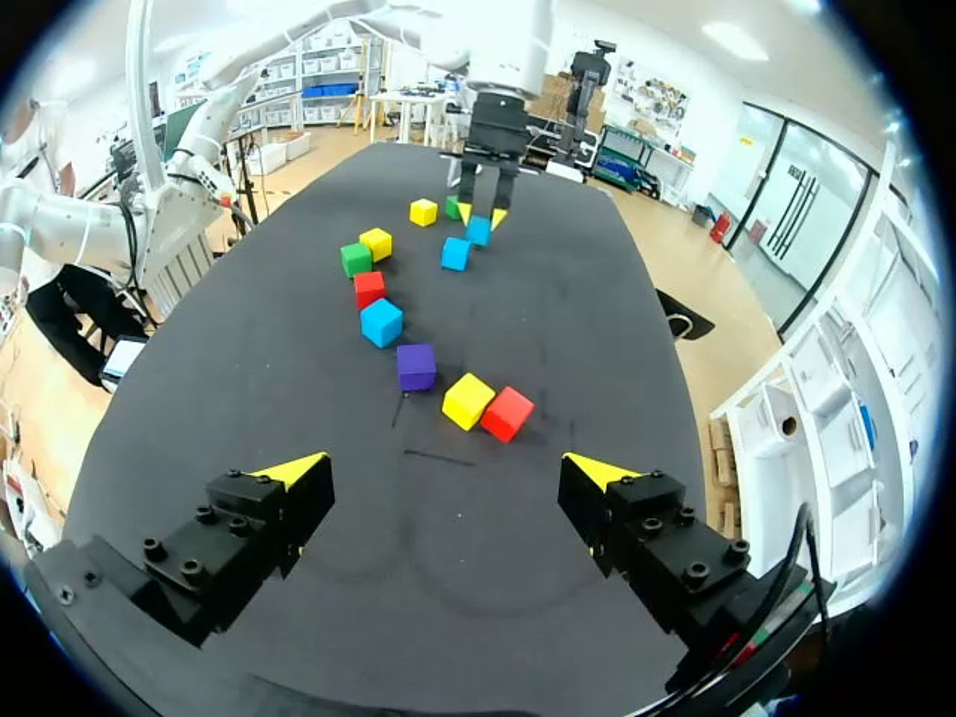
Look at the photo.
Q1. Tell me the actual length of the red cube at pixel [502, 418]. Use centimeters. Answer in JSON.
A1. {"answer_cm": 4.2}

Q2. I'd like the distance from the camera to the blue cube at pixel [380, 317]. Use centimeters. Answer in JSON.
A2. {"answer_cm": 29.1}

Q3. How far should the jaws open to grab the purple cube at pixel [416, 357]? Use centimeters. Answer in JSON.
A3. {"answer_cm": 3.2}

